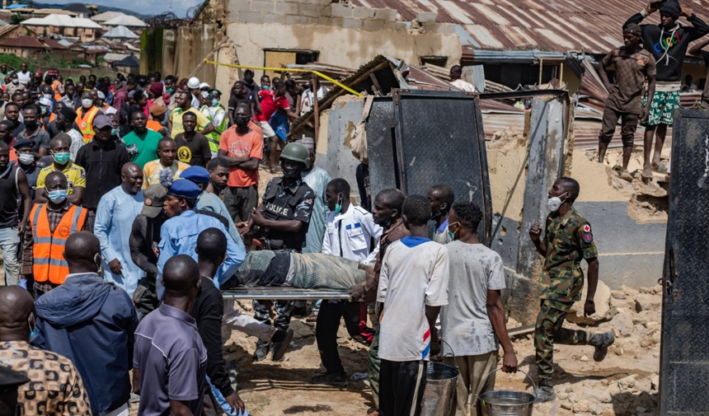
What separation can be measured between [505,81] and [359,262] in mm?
13559

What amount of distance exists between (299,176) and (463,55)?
12469 mm

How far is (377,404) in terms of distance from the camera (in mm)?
6121

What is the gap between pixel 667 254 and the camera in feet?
18.6

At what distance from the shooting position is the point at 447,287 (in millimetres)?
5117

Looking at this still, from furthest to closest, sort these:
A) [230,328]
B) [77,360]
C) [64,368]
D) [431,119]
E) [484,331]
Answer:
[431,119] → [230,328] → [484,331] → [77,360] → [64,368]

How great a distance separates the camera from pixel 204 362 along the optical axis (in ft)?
13.3

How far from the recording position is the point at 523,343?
26.8 feet

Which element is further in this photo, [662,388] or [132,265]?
[132,265]

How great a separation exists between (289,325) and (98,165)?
2592 mm

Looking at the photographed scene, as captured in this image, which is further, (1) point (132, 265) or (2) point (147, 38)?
(2) point (147, 38)

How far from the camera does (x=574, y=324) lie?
8484 mm

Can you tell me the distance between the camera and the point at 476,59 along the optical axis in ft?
63.0

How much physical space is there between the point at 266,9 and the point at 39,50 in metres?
41.7

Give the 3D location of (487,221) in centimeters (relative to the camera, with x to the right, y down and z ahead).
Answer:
(125, 12, 796)

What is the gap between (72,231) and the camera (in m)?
6.77

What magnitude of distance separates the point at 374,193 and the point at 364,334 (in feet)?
5.18

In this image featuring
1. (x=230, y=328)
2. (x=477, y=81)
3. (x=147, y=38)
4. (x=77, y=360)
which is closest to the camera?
(x=77, y=360)

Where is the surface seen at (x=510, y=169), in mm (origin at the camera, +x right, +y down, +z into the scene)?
(1618, -401, 8758)

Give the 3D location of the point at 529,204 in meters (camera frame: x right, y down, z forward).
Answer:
(1.76, -0.03, 8.48)

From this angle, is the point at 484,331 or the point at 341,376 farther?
the point at 341,376

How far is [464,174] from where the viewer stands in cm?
821

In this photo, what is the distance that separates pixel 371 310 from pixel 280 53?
1068 cm
